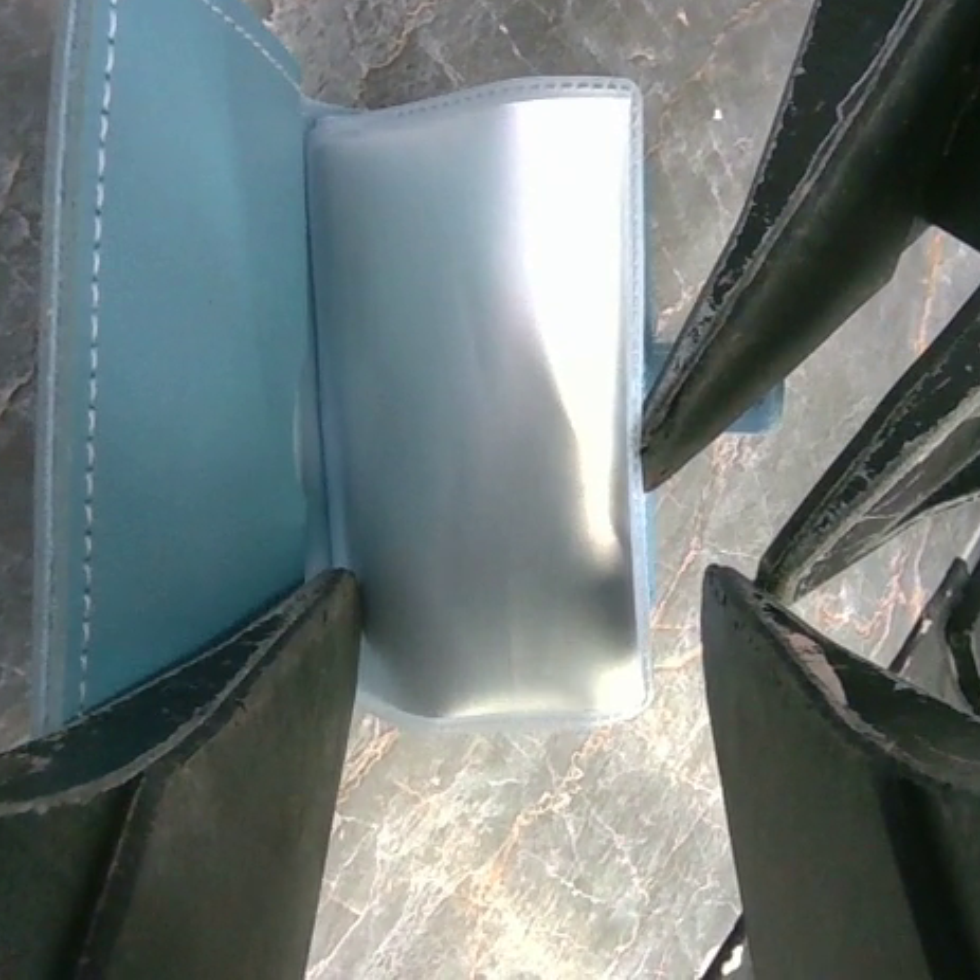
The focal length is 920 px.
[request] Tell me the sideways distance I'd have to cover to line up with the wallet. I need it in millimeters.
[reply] Just about 28 mm left.
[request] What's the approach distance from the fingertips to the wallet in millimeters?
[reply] Approx. 25 mm.
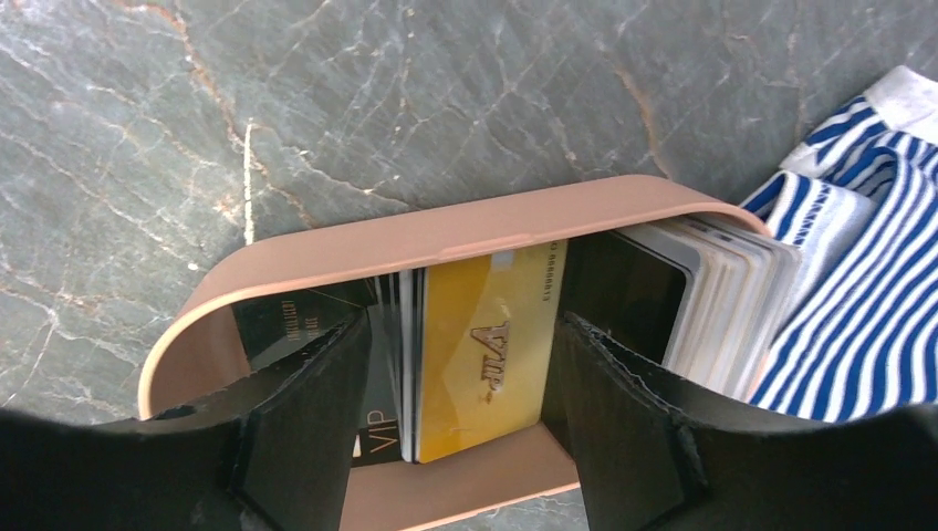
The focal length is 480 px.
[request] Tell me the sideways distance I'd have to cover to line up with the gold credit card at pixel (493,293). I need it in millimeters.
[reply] Just about 10 mm right.
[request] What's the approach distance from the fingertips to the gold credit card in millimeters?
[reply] Approx. 11 mm.
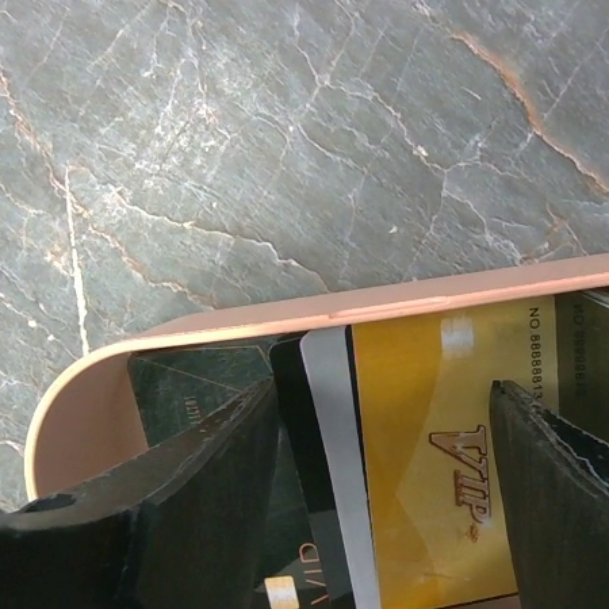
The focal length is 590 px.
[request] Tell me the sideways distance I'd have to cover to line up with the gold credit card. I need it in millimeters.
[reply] Just about 11 mm right.
